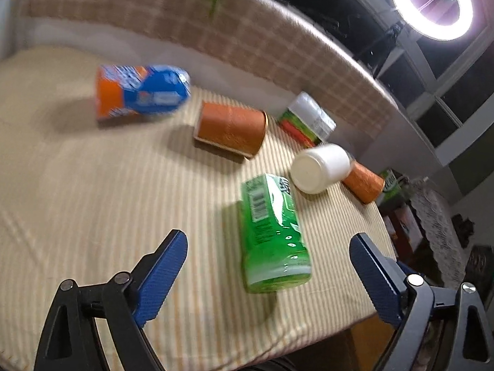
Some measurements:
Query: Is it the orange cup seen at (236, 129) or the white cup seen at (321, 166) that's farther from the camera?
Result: The white cup is further.
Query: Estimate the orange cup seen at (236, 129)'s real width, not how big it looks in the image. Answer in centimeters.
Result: Approximately 5.8 centimeters.
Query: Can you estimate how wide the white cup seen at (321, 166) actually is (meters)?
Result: roughly 0.066 meters
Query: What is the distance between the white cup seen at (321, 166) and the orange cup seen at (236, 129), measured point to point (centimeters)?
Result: 13.7 centimeters or so.
